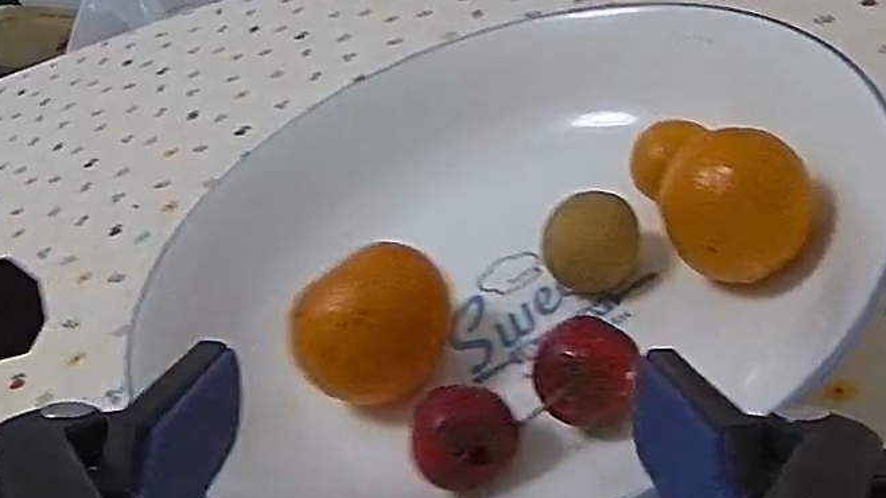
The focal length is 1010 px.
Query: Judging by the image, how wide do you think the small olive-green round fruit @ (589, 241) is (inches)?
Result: 1.1 in.
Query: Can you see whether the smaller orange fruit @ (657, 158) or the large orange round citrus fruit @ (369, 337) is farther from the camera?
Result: The smaller orange fruit.
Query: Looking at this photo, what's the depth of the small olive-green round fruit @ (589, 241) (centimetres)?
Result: 25.0 cm.
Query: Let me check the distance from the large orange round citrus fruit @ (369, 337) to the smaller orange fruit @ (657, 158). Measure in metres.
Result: 0.093 m.
